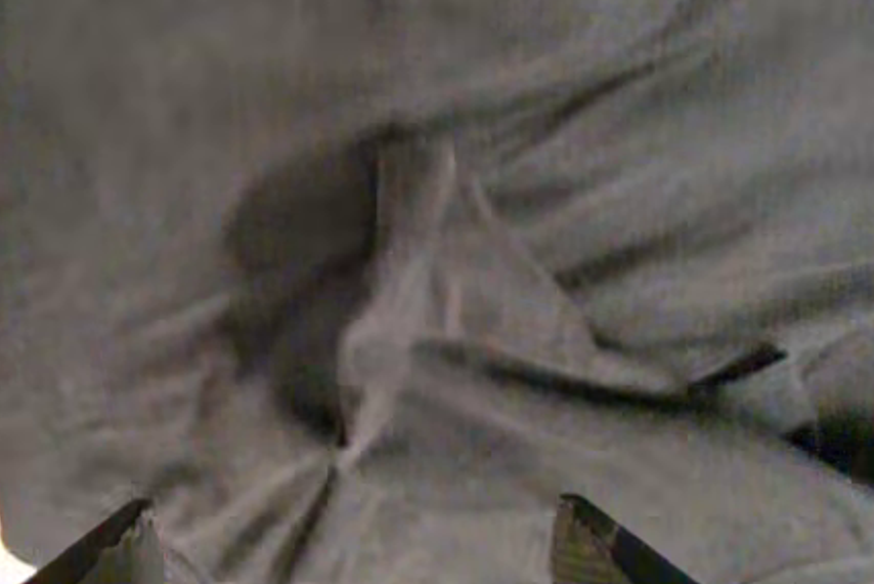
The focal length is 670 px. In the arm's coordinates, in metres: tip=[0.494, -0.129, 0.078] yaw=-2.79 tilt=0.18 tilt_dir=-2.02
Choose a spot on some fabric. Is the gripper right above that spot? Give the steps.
Fabric: at (498, 220)
Where the gripper would land: (320, 316)
Error right in the image ≈ 0.048 m
Error up in the image ≈ 0.025 m
Image right, in the arm's axes = (cos(yaw), sin(yaw)) = (cos(-2.79), sin(-2.79)) = (-0.939, -0.344)
Image up, in the arm's axes = (-sin(yaw), cos(yaw)) = (0.344, -0.939)
Move = error right × image right + error up × image up = 0.048 × (-0.939, -0.344) + 0.025 × (0.344, -0.939) = (-0.036, -0.040) m
Target = tip + move = (0.494, -0.129) + (-0.036, -0.040) = (0.458, -0.169) m
Length of the move = √((-0.036)² + (-0.040)²) = 0.054 m
Lined up (within 0.02 m)? 0.054 ≥ 0.02, so no
